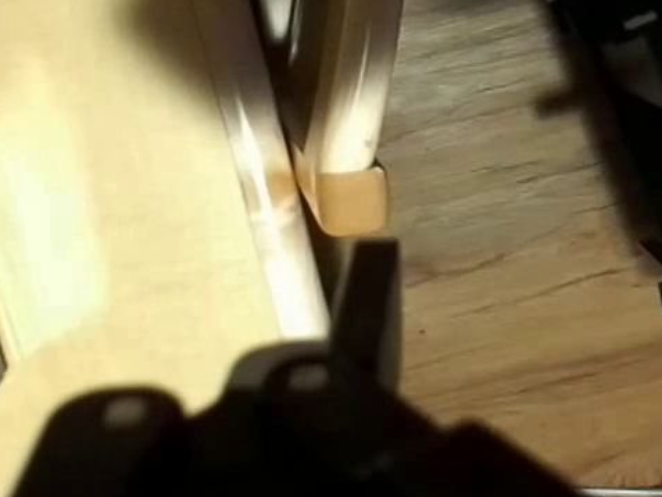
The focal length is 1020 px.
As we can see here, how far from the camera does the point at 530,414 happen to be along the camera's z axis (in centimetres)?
153.3

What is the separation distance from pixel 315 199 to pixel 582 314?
1048mm

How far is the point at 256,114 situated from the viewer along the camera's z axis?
1.859 feet

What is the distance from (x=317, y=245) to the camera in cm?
61.5

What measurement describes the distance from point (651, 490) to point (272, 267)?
1.147m

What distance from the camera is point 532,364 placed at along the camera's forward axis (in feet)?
4.922

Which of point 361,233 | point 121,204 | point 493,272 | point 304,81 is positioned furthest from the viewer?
point 493,272

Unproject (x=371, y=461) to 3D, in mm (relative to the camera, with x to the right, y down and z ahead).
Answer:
(4, 20, 98)

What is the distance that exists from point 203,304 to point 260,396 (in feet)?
1.575

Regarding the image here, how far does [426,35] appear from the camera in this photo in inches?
55.05

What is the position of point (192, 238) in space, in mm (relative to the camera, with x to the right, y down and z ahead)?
(-75, -7, 584)

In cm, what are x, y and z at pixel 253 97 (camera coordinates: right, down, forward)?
(-4.2, -8.3, 56.4)

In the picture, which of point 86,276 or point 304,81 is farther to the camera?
point 86,276

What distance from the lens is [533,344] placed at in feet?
4.882

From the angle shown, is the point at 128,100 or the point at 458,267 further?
the point at 458,267

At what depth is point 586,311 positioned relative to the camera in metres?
1.451

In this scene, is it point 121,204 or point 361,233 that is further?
point 121,204

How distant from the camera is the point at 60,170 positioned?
0.577 meters

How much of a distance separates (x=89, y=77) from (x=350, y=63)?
17.5cm

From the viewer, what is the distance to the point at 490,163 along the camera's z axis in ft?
4.645

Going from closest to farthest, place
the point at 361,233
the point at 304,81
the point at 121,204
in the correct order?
the point at 361,233, the point at 304,81, the point at 121,204

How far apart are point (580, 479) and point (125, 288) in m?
1.135

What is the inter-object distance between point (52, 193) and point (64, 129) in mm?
36
